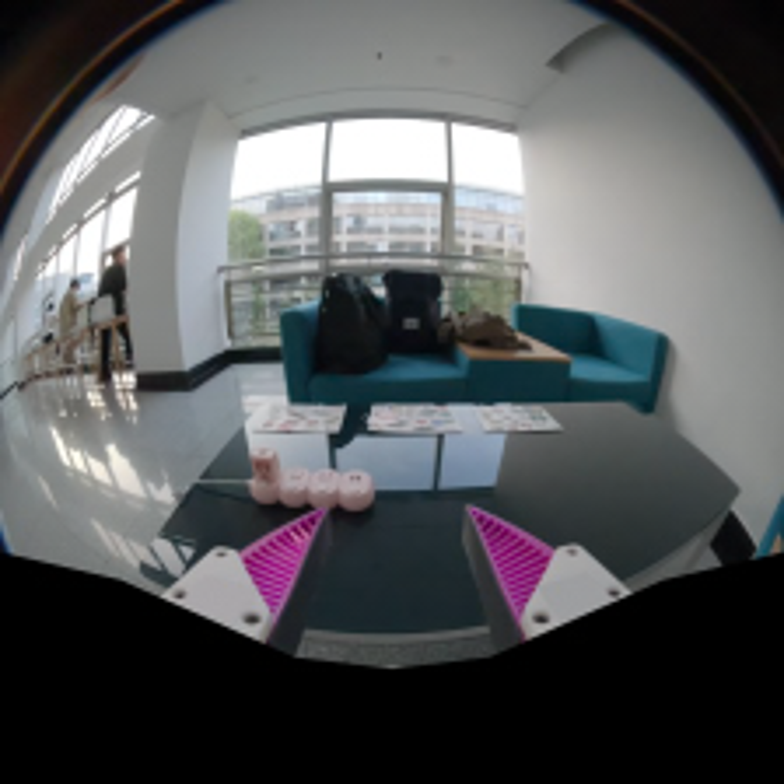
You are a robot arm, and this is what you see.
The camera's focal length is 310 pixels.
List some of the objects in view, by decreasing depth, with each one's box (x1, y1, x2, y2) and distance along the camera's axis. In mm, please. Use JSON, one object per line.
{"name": "black backpack", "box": [385, 270, 441, 354], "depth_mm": 1466}
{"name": "teal sofa", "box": [511, 304, 668, 413], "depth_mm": 1457}
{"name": "brown bag", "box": [438, 312, 528, 350], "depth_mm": 1173}
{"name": "teal sofa", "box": [280, 301, 567, 402], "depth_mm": 1132}
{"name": "wooden side table", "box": [455, 332, 570, 402], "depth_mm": 1105}
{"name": "black backpack", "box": [315, 273, 388, 374], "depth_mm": 1076}
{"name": "printed paper sheet", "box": [476, 402, 564, 430], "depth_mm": 760}
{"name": "printed paper sheet", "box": [368, 406, 462, 434], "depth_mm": 741}
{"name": "printed paper sheet", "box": [252, 402, 346, 434], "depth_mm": 736}
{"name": "pink cup", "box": [280, 469, 312, 508], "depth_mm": 447}
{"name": "pink cup", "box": [340, 469, 374, 511], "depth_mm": 437}
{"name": "pink cup", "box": [308, 469, 340, 508], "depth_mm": 427}

